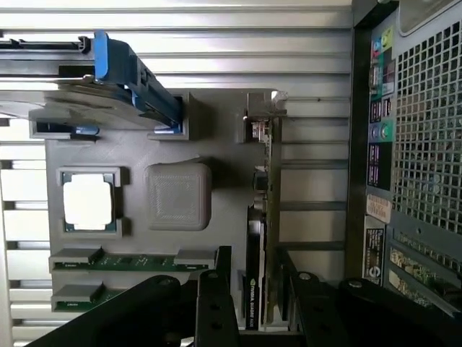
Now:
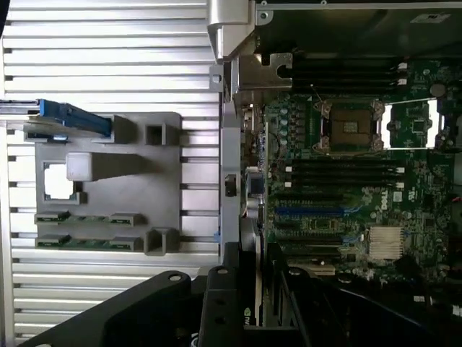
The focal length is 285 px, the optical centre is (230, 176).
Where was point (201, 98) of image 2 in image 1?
[314, 67]
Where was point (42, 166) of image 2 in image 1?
[58, 178]
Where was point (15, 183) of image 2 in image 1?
[13, 204]
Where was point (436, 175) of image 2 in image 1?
out of view
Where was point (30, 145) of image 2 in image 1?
[37, 143]
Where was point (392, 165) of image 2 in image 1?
out of view
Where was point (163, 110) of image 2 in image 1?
[253, 87]
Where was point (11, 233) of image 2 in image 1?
[10, 282]
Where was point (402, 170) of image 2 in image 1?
out of view
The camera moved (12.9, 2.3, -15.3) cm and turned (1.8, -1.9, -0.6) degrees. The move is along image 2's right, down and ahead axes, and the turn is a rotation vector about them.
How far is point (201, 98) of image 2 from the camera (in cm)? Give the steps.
Match in image 1: (314, 67)
Lens distortion: small
Without the rotation = (314, 67) rotated by (-1.8, 1.9, 0.6) degrees = (324, 77)
Shift in x = 324 - 201 = 123 px
Pixels from centre = 324 - 230 = 94 px
Depth = (focal length · move right - pixels from centre · move ahead) / shift = (285 · 12.9 - 94 · (-15.3)) / 123 = (3676.5 - (-1438.2)) / 123 = 5114.7 / 123 = 41.6 cm
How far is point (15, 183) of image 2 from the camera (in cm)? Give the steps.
Match in image 1: (13, 204)
Lens distortion: small
Without the rotation = (13, 204) rotated by (-1.8, 1.9, 0.6) degrees = (27, 210)
Shift in y = 210 - 183 = 27 px
Pixels from centre = 210 - 176 = 34 px
Depth = (focal length · move down - pixels from centre · move ahead) / shift = (285 · 2.3 - 34 · (-15.3)) / 27 = (655.5 - (-520.2)) / 27 = 1175.7 / 27 = 43.5 cm
